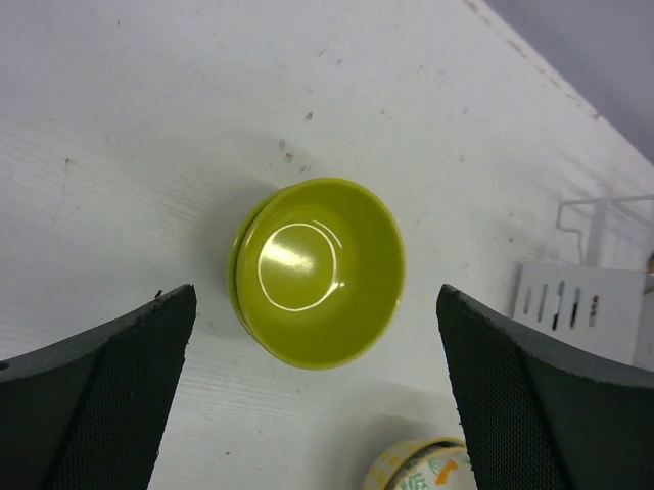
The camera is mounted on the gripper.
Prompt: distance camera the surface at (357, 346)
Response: 253 mm

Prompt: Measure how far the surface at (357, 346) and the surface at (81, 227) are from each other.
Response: 186 mm

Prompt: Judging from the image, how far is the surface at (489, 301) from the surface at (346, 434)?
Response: 197 mm

